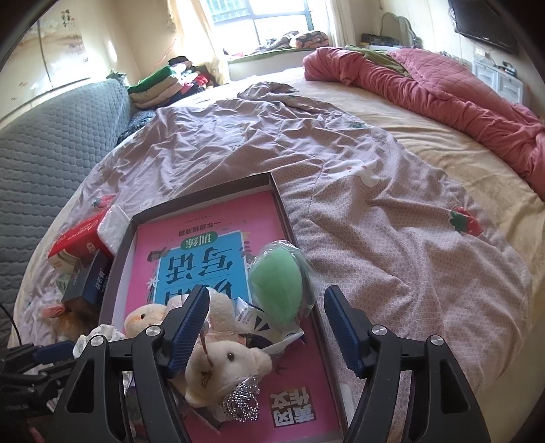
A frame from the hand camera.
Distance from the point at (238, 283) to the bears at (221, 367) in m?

Approximately 0.106 meters.

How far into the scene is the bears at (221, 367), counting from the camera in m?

Approximately 0.100 meters.

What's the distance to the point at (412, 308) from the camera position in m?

Approximately 0.141 meters.

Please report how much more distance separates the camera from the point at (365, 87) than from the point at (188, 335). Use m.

Approximately 0.540 meters.

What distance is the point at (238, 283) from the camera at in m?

Approximately 0.202 meters.

